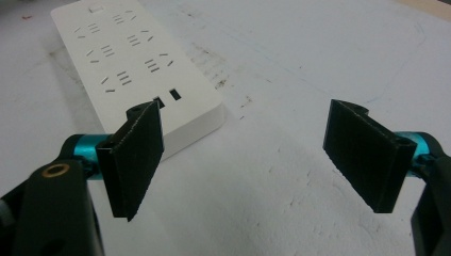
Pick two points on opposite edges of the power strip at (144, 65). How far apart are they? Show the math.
Physical span ~ 8.4 cm
Endpoints: (88, 94), (179, 48)
Apparent span = sqrt((179 - 88)**2 + (94 - 48)**2) = 102 px
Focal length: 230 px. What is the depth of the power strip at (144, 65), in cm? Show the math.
Distance = focal length * physical span / apparent span = 230 * 8.4 / 102 = 18.9 cm
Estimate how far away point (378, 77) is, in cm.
22.5
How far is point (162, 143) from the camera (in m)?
0.120
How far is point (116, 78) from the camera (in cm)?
19.0
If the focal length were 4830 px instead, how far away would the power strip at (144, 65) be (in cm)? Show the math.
Distance = focal length * physical span / apparent span = 4830 * 8.4 / 102 = 397.8 cm
